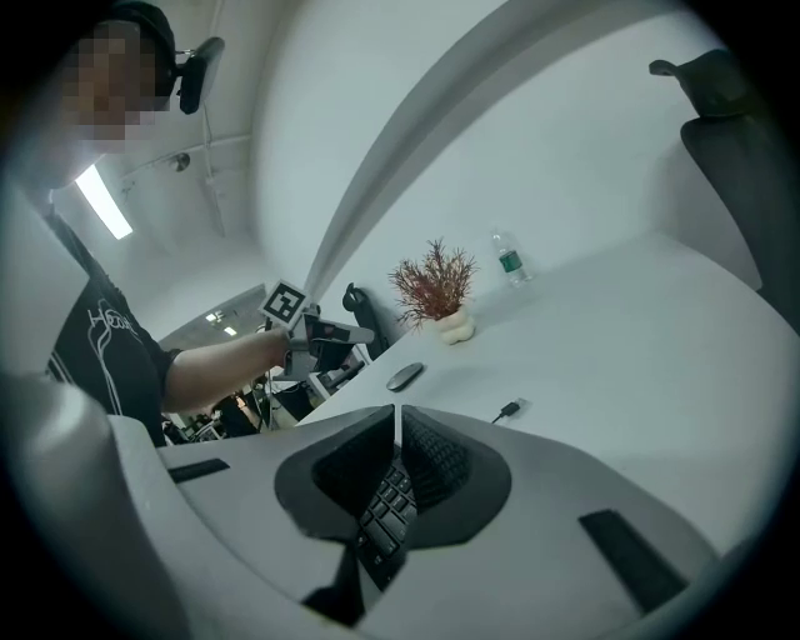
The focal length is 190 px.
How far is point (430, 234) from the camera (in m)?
0.78
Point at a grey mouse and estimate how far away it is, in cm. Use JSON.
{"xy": [404, 375], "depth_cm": 45.7}
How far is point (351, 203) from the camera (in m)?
0.89
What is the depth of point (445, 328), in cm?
49.1
